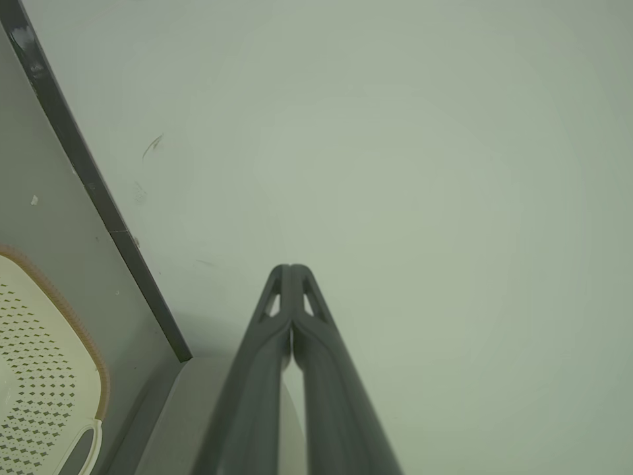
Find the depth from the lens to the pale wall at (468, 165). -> 521 millimeters
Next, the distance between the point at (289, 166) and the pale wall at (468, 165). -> 289 millimeters
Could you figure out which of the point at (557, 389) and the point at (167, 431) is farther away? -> the point at (557, 389)
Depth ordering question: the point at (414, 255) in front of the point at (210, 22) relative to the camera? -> no
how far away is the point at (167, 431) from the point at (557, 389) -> 864 millimeters
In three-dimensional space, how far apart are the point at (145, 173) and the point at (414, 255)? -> 525 millimeters
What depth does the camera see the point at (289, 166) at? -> 546 millimeters
